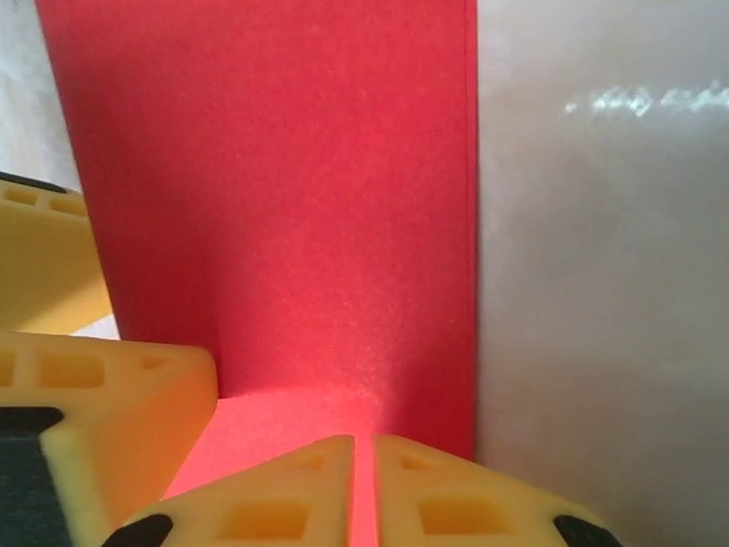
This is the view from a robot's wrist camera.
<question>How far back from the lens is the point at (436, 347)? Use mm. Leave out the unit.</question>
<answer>87</answer>
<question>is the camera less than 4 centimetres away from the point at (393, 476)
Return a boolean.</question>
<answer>false</answer>
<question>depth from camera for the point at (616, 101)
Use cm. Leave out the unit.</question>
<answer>6.3</answer>
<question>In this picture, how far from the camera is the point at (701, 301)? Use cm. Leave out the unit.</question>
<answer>6.3</answer>
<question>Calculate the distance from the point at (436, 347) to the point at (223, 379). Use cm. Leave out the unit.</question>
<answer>5.3</answer>
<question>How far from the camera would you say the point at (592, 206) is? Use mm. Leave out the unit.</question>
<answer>68</answer>
